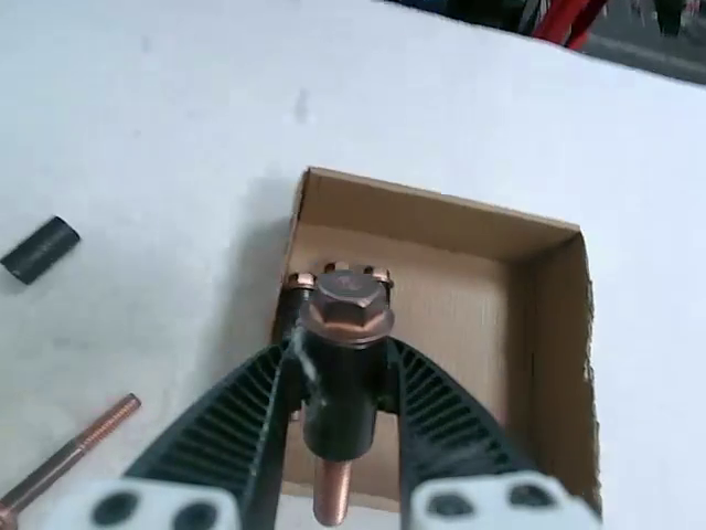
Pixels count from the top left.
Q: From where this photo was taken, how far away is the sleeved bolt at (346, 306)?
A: 11 centimetres
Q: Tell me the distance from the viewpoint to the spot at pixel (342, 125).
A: 33 centimetres
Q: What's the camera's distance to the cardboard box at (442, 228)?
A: 28 centimetres
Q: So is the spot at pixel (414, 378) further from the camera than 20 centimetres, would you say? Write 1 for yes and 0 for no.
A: 0
